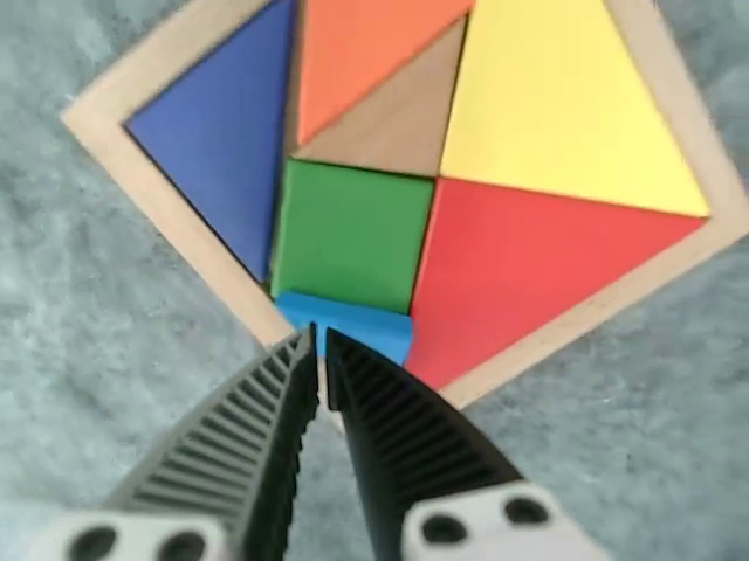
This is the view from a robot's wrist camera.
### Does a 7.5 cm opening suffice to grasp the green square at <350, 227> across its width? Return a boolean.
True

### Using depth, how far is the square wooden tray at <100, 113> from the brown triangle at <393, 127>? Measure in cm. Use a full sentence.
distance from the square wooden tray at <100, 113> to the brown triangle at <393, 127> is roughly 6.7 cm

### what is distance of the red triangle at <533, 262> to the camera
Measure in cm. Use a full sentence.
The distance between the lens and the red triangle at <533, 262> is 13.4 cm.

